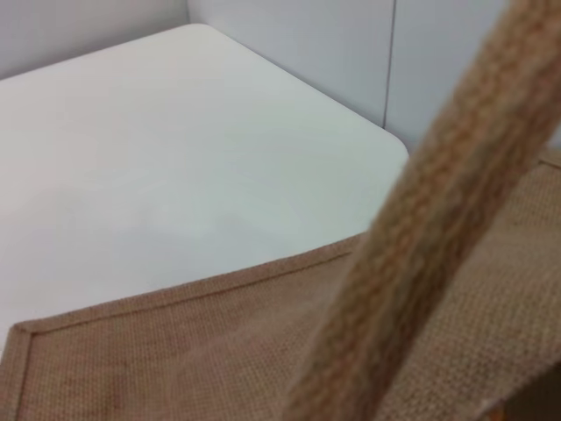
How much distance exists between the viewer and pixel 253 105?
1.864 ft

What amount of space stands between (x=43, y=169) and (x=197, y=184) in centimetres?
15.3

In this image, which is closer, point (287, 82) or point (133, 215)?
point (133, 215)

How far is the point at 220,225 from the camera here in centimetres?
42.3

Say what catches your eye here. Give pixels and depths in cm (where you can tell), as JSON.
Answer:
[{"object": "white table", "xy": [174, 158], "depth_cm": 49.8}, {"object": "handle", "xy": [422, 262]}]

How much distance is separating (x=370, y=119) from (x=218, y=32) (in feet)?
1.00

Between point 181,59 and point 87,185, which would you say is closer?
point 87,185

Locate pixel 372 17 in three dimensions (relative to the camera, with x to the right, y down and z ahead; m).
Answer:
(0.076, -0.171, 0.470)

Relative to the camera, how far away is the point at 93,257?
15.88 inches

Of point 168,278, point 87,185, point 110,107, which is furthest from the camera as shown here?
point 110,107

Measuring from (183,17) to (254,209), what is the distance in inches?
19.05

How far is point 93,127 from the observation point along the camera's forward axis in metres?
0.55

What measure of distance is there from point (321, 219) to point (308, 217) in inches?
0.42

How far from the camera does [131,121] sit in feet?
1.83

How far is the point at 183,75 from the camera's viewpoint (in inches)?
24.91

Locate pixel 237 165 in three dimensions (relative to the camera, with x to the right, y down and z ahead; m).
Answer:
(-0.045, -0.042, 0.485)

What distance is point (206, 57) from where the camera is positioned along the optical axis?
67.0 cm

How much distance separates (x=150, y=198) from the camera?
1.489ft
